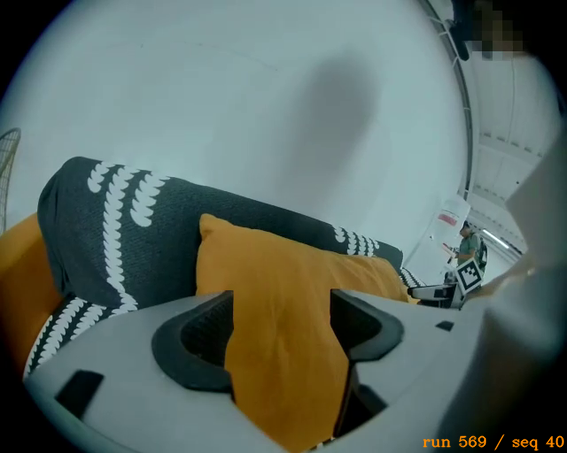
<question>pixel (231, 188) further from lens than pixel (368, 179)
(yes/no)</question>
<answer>no</answer>
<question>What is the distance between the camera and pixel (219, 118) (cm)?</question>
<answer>Close to 20.1 centimeters.</answer>
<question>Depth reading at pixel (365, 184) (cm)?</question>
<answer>Roughly 40.1 centimeters.</answer>
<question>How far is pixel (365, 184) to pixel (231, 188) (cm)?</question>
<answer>Straight line: 40.9 centimeters.</answer>
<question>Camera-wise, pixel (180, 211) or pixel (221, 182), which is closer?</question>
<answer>Pixel (180, 211) is nearer the lens.</answer>
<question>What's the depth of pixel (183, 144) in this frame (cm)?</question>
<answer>19.6 centimeters, roughly.</answer>
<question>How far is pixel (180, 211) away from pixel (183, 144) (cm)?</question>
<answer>Just about 12.9 centimeters.</answer>
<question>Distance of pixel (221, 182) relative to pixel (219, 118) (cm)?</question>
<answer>~12.5 centimeters</answer>
